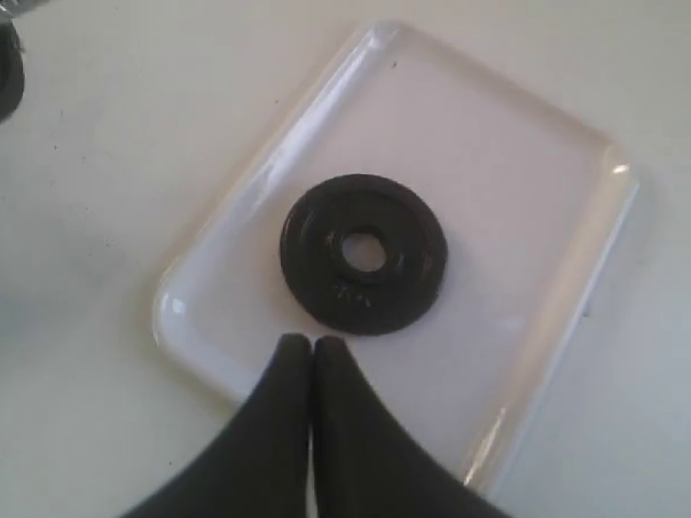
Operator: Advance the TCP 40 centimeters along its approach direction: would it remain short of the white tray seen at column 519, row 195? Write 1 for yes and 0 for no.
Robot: 0
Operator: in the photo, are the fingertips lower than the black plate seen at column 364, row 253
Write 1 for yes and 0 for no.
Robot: 1
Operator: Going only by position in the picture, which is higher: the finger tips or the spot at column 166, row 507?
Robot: the finger tips
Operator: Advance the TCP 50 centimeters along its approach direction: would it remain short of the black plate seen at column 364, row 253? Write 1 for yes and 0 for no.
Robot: 0
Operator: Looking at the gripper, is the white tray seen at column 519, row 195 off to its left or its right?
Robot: right
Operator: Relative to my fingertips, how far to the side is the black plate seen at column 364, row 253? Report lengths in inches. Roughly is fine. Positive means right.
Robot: 1
